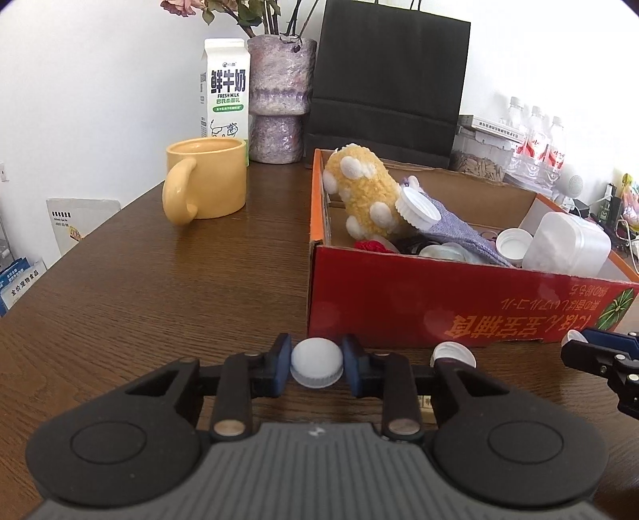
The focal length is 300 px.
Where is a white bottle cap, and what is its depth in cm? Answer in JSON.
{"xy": [317, 362], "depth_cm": 13.1}
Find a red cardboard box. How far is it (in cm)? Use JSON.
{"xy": [459, 308], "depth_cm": 16.1}
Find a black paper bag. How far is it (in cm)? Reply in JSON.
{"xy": [387, 80], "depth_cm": 42.0}
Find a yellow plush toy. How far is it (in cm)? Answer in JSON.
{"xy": [366, 192], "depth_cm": 25.8}
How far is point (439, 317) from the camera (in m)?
0.165
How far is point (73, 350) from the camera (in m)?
0.146
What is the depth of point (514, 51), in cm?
40.8
